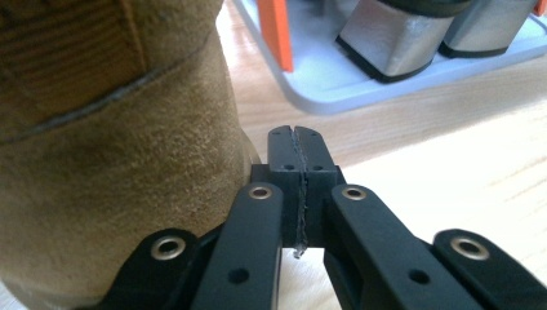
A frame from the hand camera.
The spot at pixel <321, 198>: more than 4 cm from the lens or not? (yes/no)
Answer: yes
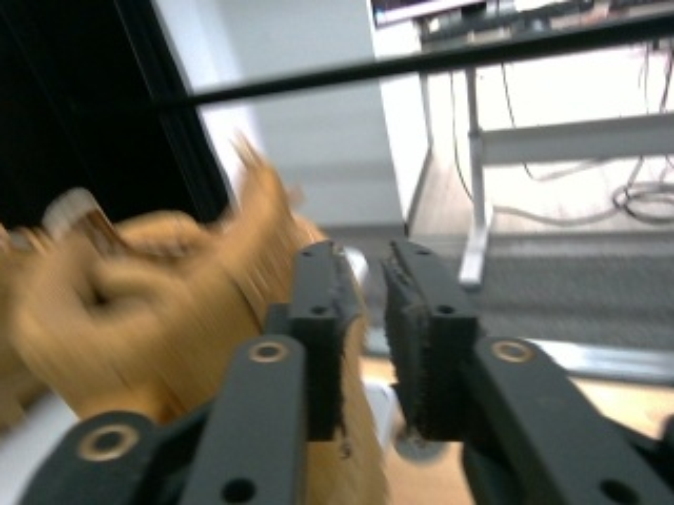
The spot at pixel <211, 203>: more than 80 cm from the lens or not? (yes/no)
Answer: yes
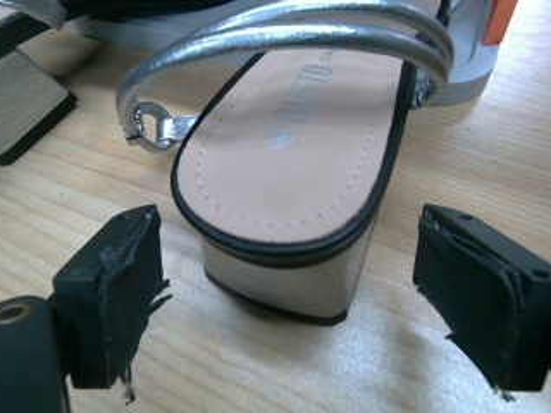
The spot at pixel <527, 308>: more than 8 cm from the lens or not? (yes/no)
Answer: no
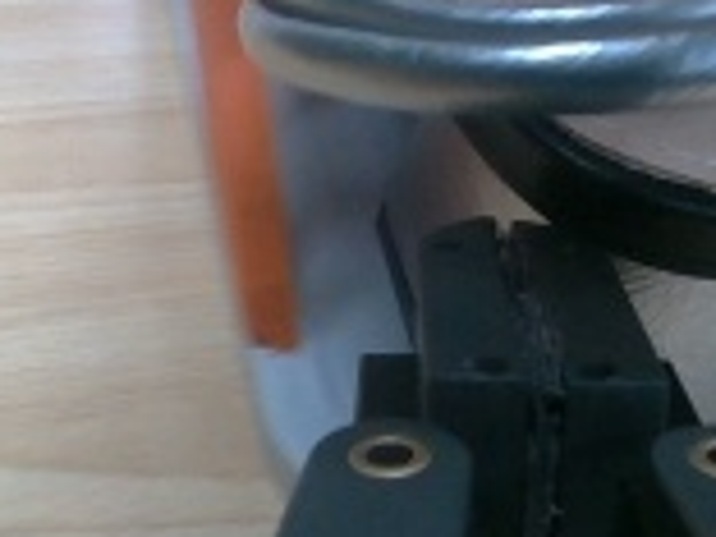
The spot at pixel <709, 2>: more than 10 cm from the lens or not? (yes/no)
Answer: no
